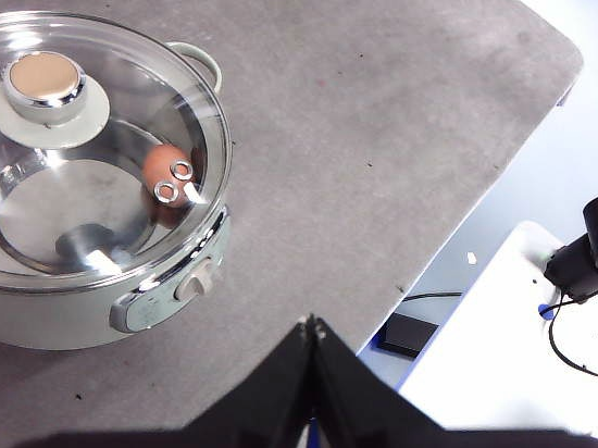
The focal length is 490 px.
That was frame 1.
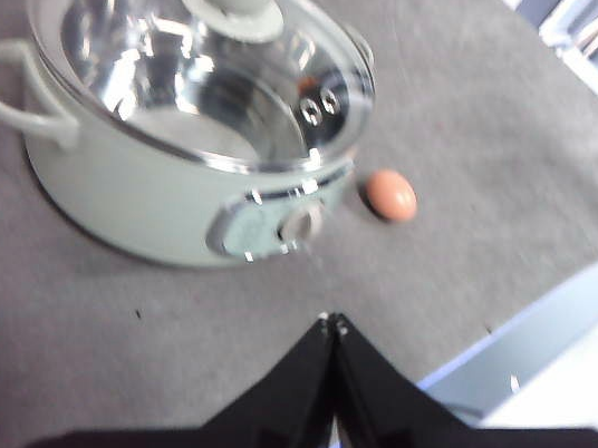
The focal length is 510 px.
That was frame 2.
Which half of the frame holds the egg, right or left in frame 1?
left
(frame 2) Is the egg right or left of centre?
right
